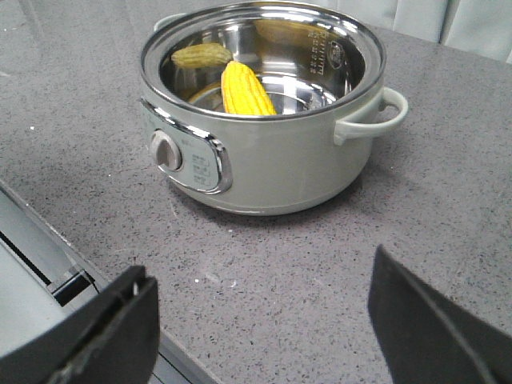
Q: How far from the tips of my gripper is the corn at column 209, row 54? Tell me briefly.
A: Something like 38.7 centimetres.
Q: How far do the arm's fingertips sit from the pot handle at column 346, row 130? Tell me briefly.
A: Close to 23.0 centimetres.
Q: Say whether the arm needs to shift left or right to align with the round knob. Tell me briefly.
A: For the round knob, it's left.
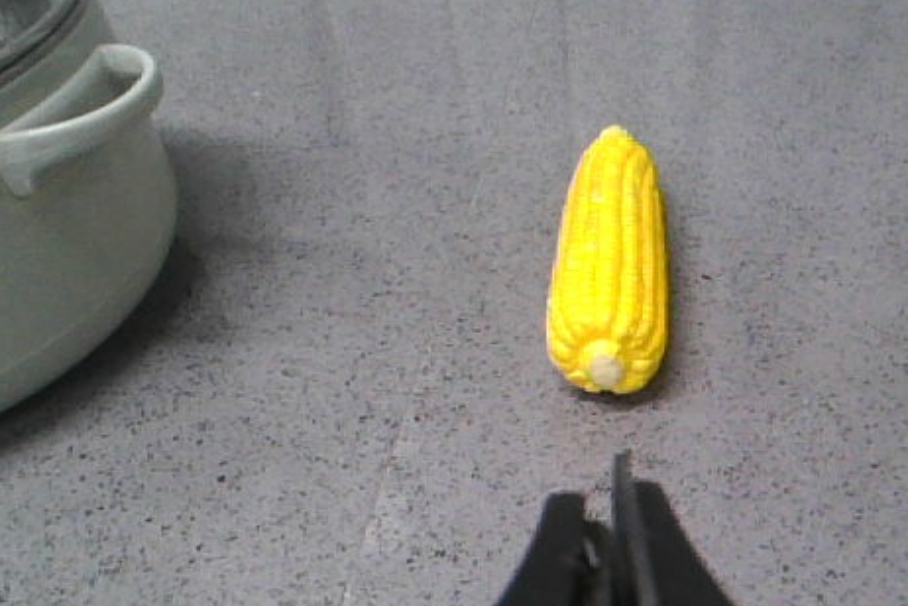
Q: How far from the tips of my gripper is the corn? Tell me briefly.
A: Something like 27.5 centimetres.
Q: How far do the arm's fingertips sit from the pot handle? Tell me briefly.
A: Close to 30.0 centimetres.
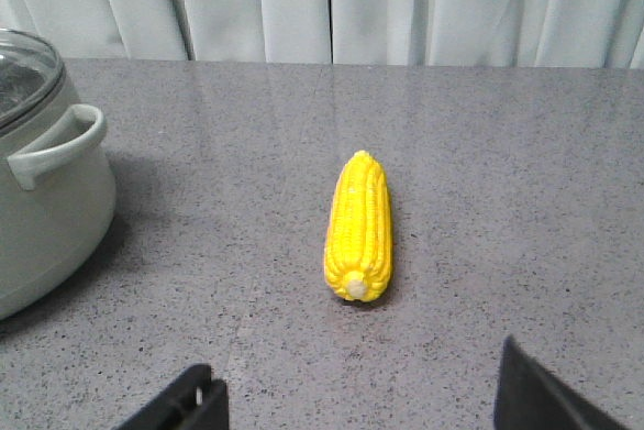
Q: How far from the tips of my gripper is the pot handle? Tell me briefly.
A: Something like 29.9 centimetres.
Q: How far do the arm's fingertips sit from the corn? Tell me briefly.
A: Close to 26.8 centimetres.
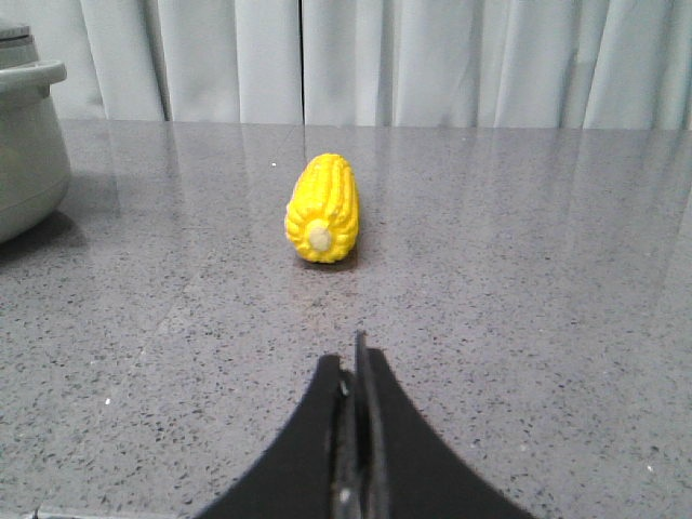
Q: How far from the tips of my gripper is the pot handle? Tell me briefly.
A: Something like 31.4 centimetres.
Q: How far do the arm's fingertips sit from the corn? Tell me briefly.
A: Close to 22.4 centimetres.
